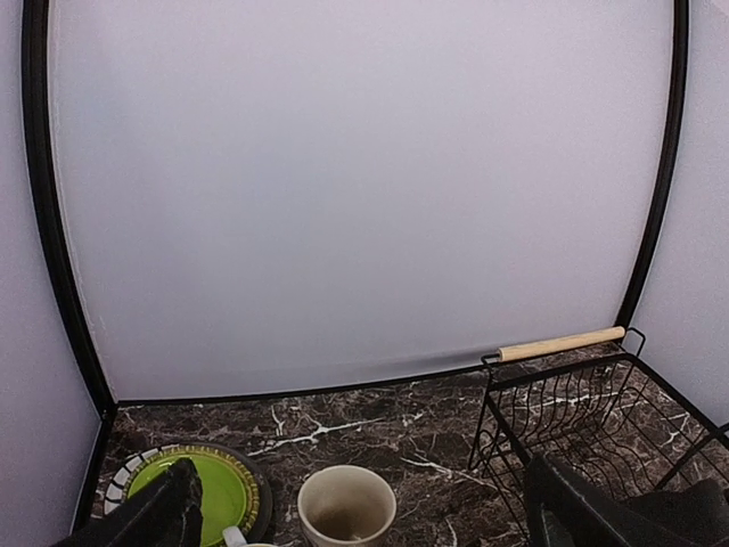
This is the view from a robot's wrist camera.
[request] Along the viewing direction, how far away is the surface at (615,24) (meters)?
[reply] 0.530 meters
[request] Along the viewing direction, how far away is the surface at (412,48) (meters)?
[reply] 0.491 meters
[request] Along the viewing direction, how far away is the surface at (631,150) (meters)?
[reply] 0.662 meters
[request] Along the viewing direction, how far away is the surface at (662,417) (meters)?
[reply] 0.575 meters
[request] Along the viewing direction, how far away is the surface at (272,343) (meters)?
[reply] 0.639 meters
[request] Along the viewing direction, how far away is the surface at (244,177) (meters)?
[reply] 0.516 meters
